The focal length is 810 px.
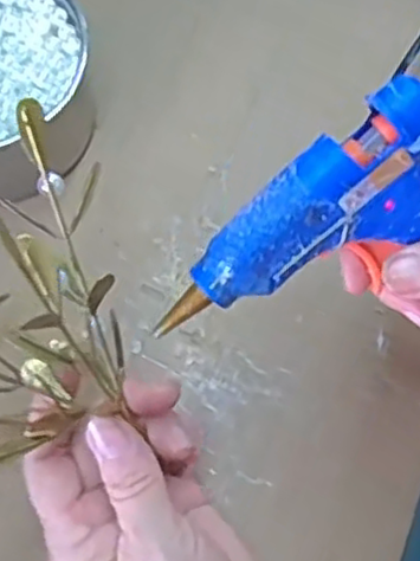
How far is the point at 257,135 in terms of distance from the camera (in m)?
0.464

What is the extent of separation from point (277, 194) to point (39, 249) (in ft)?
0.269

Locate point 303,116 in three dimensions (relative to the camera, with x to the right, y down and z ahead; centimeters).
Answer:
(5.5, -9.7, 47.2)

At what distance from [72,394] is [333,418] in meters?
0.137

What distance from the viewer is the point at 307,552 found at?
37.8 centimetres

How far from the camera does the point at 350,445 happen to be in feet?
1.299

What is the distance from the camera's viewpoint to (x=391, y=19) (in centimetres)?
48.9

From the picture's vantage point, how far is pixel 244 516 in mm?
382

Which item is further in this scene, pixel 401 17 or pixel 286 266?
pixel 401 17

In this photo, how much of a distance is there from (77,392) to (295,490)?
12.3 centimetres

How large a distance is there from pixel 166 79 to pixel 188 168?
6.5cm

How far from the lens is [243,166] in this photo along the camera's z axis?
17.96 inches

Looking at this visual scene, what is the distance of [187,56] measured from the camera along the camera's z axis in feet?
1.600

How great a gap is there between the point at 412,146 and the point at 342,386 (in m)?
0.169

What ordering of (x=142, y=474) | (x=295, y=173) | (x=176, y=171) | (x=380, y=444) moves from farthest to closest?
(x=176, y=171), (x=380, y=444), (x=142, y=474), (x=295, y=173)

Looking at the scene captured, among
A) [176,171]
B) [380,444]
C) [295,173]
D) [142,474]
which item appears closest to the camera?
[295,173]

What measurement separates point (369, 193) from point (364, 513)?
181 millimetres

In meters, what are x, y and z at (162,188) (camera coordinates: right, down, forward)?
(-0.026, -0.051, 0.448)

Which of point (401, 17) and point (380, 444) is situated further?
point (401, 17)

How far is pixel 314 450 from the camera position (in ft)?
1.297

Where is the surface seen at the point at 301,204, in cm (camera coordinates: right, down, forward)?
(3.1, -2.6, 26.9)

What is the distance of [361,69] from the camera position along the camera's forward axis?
0.482m

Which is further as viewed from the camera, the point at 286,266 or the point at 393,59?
the point at 393,59
